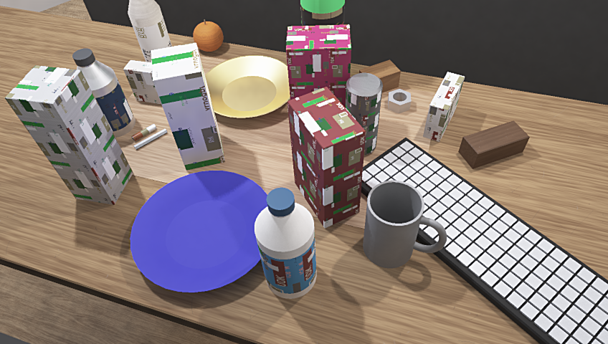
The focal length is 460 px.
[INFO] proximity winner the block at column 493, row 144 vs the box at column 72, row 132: The box.
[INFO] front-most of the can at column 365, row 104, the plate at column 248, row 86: The can.
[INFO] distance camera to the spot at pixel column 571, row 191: 69.1 cm.
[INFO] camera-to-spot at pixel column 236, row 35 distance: 138.2 cm.
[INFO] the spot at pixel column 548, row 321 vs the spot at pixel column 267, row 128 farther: The spot at pixel column 267, row 128.
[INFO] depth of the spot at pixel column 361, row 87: 66.0 cm.
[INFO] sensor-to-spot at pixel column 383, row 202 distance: 61.6 cm.
